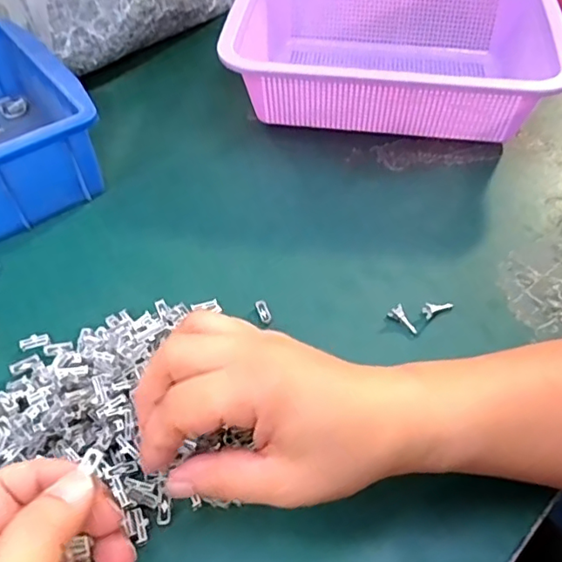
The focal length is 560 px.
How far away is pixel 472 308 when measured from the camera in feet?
1.17

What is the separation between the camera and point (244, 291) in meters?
0.38

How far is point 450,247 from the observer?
15.37 inches

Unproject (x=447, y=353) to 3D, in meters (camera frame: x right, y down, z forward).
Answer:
(0.100, 0.043, 0.335)

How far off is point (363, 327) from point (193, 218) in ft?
0.50

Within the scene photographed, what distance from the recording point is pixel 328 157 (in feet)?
1.48

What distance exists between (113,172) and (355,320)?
22.8cm

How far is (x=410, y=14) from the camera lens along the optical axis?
1.713 ft

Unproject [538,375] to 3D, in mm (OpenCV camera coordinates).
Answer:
(115, 42, 248)

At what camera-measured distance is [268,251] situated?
0.39 metres

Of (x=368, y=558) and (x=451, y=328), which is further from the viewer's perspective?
(x=451, y=328)

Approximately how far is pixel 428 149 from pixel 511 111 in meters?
0.07

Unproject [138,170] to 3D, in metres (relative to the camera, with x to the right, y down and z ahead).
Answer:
(-0.113, -0.088, 0.443)

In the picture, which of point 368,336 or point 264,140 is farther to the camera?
point 264,140

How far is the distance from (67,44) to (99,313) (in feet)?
0.88

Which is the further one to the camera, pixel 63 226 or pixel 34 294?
pixel 63 226

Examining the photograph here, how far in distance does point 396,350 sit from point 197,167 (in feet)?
0.71

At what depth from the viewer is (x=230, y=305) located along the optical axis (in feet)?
1.21

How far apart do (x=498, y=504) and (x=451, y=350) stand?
92 mm

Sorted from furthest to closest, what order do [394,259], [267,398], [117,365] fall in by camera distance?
[394,259]
[117,365]
[267,398]

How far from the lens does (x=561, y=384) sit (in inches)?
9.74

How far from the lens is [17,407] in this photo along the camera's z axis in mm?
304

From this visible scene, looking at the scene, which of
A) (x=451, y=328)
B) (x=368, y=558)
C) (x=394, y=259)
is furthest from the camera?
(x=394, y=259)
